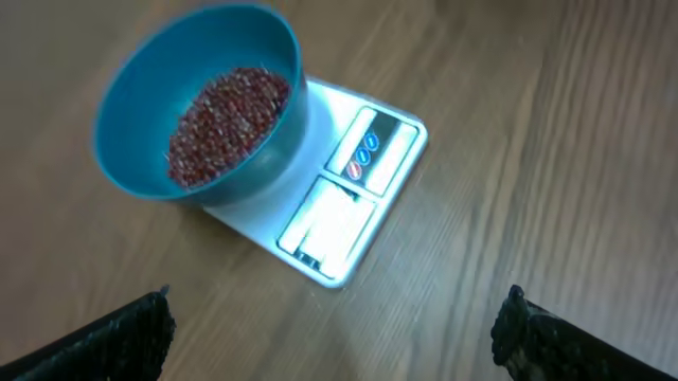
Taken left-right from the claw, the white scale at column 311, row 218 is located 2 cm left.
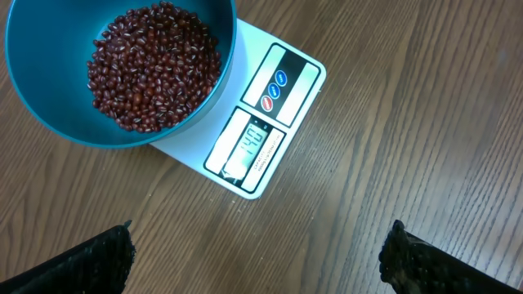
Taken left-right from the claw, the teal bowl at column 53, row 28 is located 17 cm left.
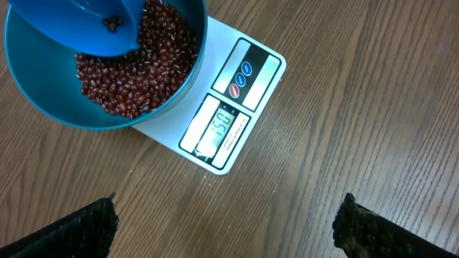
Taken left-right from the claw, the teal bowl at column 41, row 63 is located 17 cm left.
